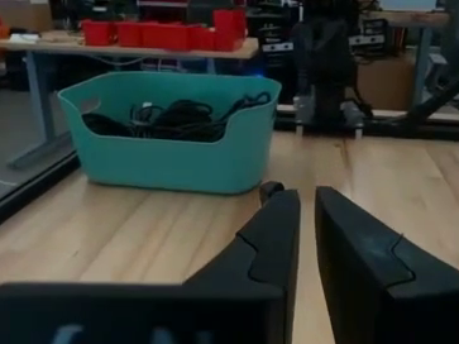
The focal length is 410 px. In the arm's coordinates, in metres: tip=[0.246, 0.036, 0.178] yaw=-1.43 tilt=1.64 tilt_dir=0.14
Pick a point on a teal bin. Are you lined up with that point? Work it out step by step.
Teal bin: at (218, 166)
Going straight down, the gripper lands: below the picture
Offset right in the picture ≈ -0.079 m
Offset up in the picture ≈ 0.369 m
Picture right, in the arm's axes = (cos(yaw), sin(yaw)) = (cos(-1.43), sin(-1.43)) = (0.140, -0.990)
Picture up, in the arm's axes = (-sin(yaw), cos(yaw)) = (0.990, 0.140)
Move = offset right × picture right + offset up × picture up = -0.079 × (0.140, -0.990) + 0.369 × (0.990, 0.140) = (0.354, 0.130) m
Target = tip + move = (0.246, 0.036) + (0.354, 0.130) = (0.600, 0.166) m
Distance to move = √(0.354² + 0.130²) = 0.377 m
Lined up (within 0.02 m)? 0.377 ≥ 0.02, so no
